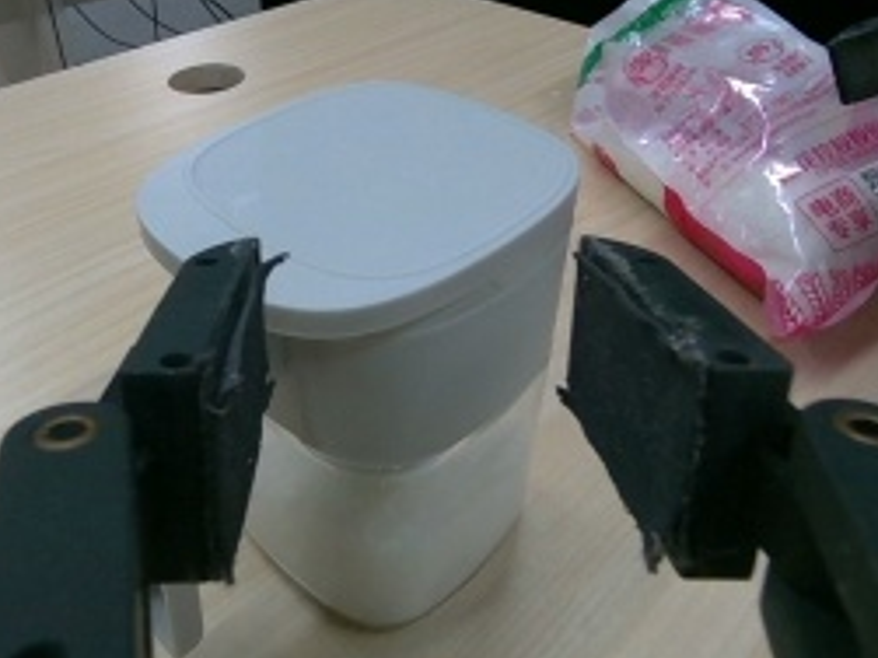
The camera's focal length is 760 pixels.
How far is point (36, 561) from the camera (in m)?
0.053
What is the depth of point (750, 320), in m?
0.290
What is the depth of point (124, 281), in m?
0.318
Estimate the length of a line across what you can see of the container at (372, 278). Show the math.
True size ≈ 13.0 cm
Edge pixels: (322, 94), (487, 562)
Apparent size = √((487 - 322)² + (562 - 94)²) = 496 px
